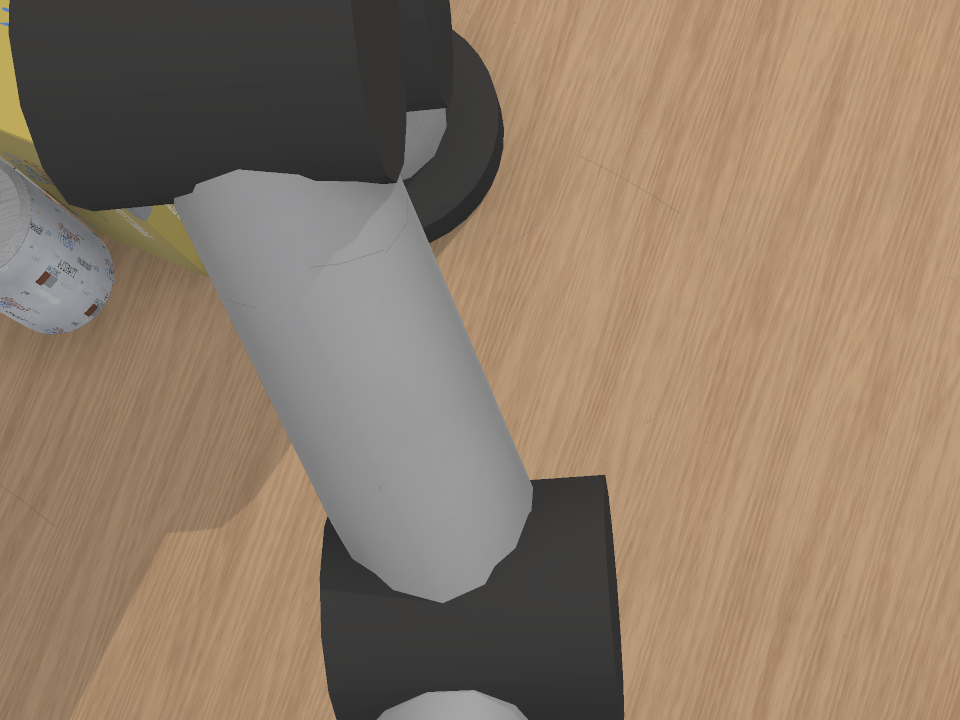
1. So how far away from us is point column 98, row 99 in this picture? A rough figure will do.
480 mm
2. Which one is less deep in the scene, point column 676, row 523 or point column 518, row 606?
point column 518, row 606
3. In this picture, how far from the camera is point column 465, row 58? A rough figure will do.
827 mm
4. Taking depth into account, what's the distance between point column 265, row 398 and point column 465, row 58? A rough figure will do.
218 mm
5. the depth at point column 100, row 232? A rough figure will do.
862 mm
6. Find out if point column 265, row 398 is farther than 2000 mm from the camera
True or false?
false
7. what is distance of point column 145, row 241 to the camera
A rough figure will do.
822 mm
